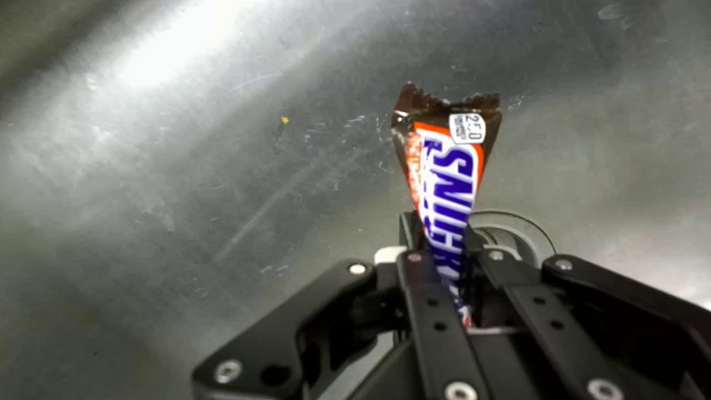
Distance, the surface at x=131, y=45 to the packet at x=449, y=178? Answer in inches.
approx 6.6 in
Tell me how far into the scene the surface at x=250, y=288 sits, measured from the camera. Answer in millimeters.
That's 256 mm.
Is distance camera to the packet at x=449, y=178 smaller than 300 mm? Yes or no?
yes
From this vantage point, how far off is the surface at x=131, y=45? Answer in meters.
I'd say 0.197 m.
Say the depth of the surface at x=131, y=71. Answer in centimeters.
Roughly 20.1 cm.
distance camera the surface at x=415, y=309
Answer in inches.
Looks like 3.7 in.
